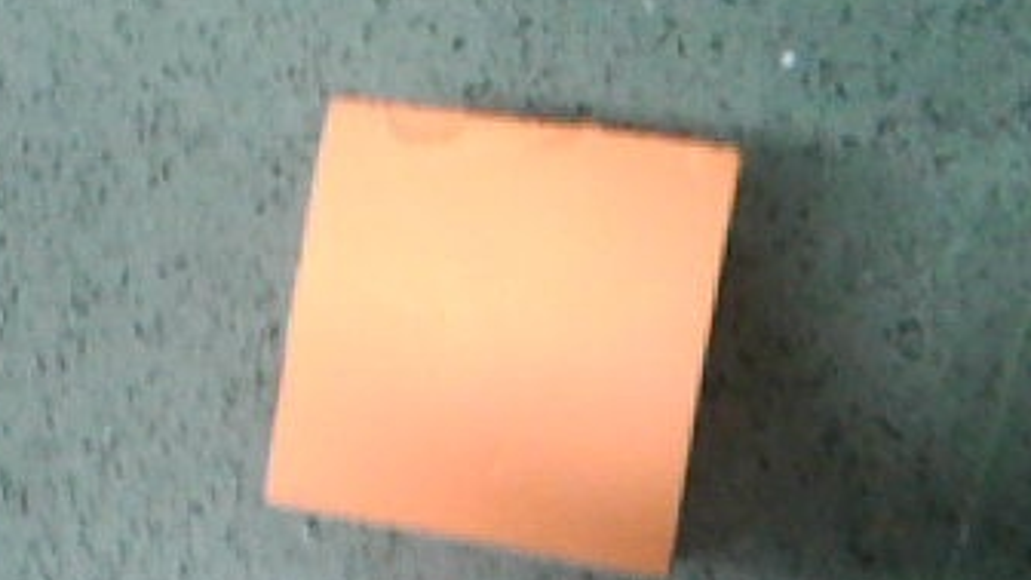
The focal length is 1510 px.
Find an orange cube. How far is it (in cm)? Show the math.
Location: (507, 274)
Edge pixels: (464, 537), (535, 120)
Apparent span = √((535 − 464)² + (537 − 120)²) = 423 px
Actual span ≈ 6.0 cm
Distance = focal length × actual span ÷ apparent span = 1510 × 6.0 ÷ 423 = 21.4 cm
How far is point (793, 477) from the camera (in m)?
0.262
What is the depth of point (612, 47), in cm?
27.4
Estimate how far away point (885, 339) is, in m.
0.261
